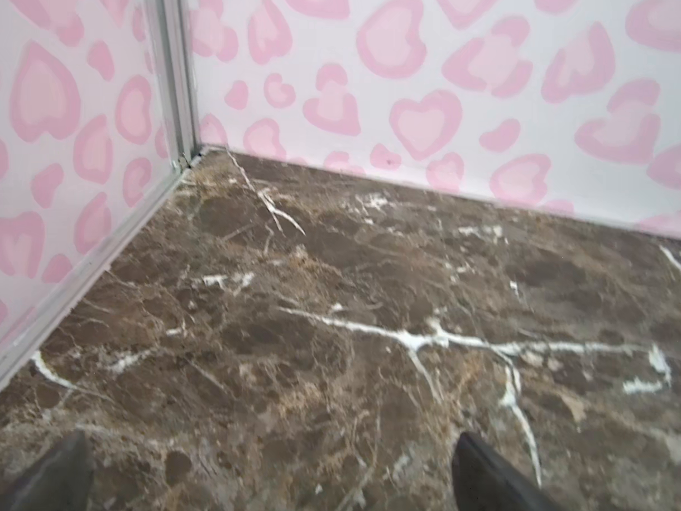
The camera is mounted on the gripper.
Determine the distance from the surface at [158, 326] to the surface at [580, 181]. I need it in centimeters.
44.5 centimeters
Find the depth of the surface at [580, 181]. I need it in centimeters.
45.3 centimeters
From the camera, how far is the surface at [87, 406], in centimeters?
21.5 centimeters
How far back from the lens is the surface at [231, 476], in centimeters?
20.9 centimeters
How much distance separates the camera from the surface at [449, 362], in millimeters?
286 millimeters
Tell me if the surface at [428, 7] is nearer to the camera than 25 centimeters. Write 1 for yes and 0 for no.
0
